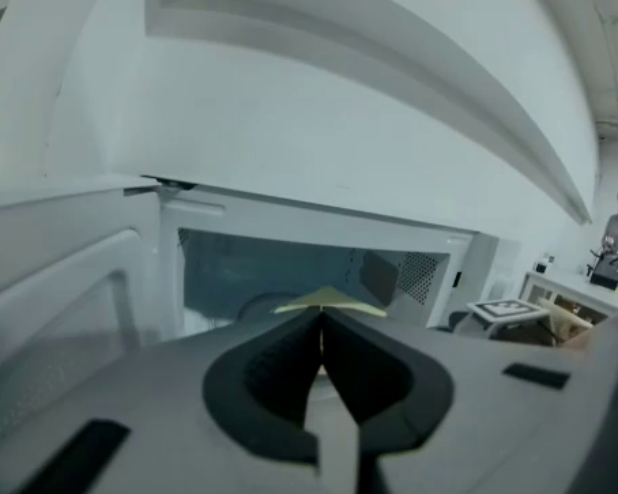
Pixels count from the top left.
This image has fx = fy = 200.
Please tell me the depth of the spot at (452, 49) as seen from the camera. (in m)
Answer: The spot at (452, 49) sits about 0.311m away.
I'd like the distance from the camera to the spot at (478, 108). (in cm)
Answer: About 53.4cm.
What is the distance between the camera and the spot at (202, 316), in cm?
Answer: It's 29.2cm away.
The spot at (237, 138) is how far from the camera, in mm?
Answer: I'd estimate 408mm.
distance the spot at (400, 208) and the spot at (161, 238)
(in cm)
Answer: It's about 58.9cm.
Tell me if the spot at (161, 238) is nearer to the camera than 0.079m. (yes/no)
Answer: no
